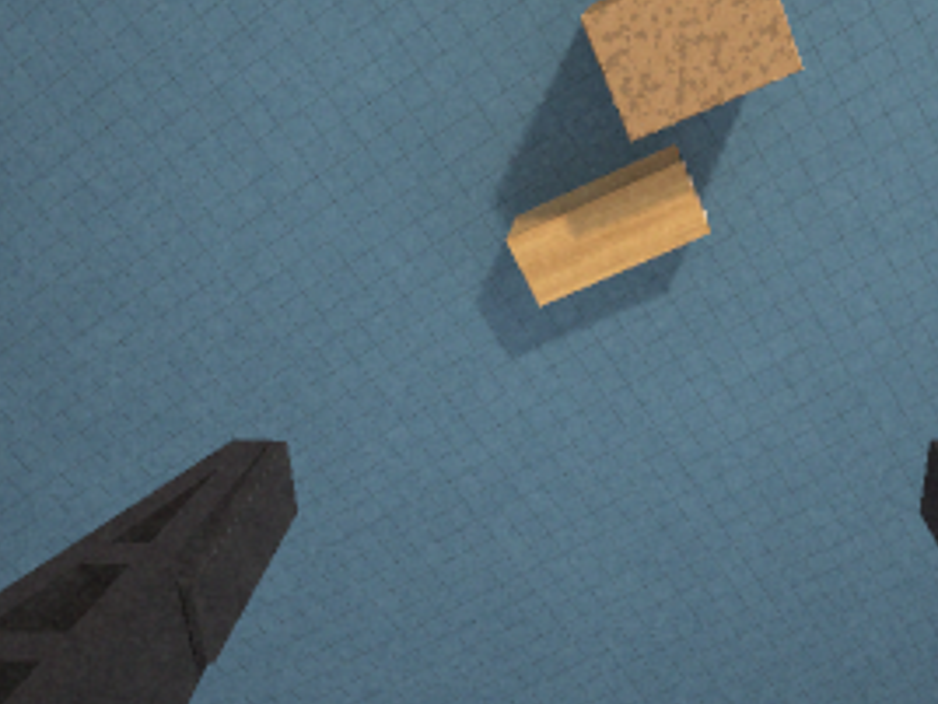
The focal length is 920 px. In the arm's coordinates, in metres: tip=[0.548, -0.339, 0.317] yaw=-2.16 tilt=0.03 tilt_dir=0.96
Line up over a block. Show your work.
Block: pixel (607, 225)
Spot straight below the gripper: (623, 98)
Offset right in the image ≈ -0.008 m
Offset up in the image ≈ -0.067 m
Image right, in the arm's axes = (cos(yaw), sin(yaw)) = (cos(-2.16), sin(-2.16)) = (-0.556, -0.831)
Image up, in the arm's axes = (-sin(yaw), cos(yaw)) = (0.831, -0.556)
Move = offset right × image right + offset up × image up = -0.008 × (-0.556, -0.831) + (-0.067) × (0.831, -0.556) = (-0.051, 0.044) m
Goal = tip + move = (0.548, -0.339) + (-0.051, 0.044) = (0.497, -0.295) m
Distance to move = √((-0.051)² + 0.044²) = 0.067 m
Lined up already (within 0.02 m)? 0.067 ≥ 0.02, so no
